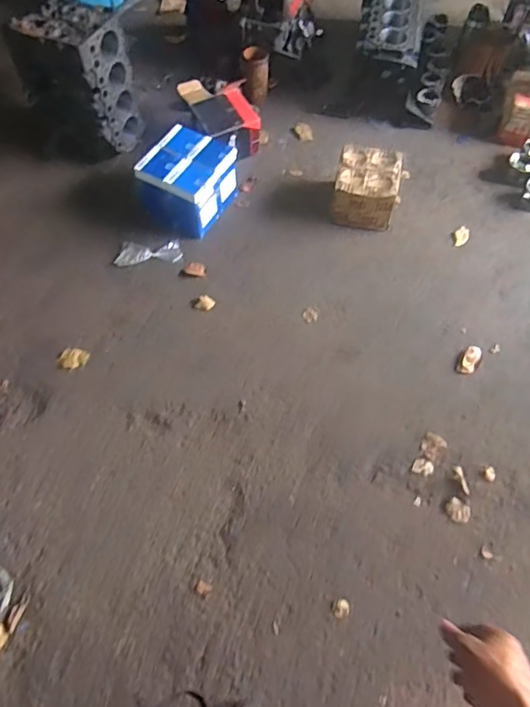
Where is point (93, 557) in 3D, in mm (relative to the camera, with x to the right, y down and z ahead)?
(-435, 511, 1350)

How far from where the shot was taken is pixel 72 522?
4.557 ft

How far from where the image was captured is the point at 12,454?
1.473 m

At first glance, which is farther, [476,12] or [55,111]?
[476,12]

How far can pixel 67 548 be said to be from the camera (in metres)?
1.361

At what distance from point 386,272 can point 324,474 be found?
710mm

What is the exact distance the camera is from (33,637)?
4.205 feet

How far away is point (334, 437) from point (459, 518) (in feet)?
1.237

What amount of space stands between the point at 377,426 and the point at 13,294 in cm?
122.0

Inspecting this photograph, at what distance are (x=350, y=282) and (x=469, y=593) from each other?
36.75 inches

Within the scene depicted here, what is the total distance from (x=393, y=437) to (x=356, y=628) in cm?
48.3

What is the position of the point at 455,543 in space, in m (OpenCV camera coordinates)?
(0.486, 0.480, 1.373)

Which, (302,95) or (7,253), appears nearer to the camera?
(7,253)

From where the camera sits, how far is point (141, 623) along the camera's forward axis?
1.289 m

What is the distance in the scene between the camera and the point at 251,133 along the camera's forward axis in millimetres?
1830

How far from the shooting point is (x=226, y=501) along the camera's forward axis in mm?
1416

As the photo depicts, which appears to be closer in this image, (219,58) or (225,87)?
(225,87)

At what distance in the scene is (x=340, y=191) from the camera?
65.14 inches

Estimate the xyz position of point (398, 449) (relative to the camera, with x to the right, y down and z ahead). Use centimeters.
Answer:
(37.4, 26.5, 147.8)

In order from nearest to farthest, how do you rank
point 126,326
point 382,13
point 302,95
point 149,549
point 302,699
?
point 302,699, point 149,549, point 126,326, point 382,13, point 302,95

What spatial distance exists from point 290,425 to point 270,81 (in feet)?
4.548

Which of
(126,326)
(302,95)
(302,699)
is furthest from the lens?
(302,95)

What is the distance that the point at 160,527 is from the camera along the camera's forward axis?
1.387 meters
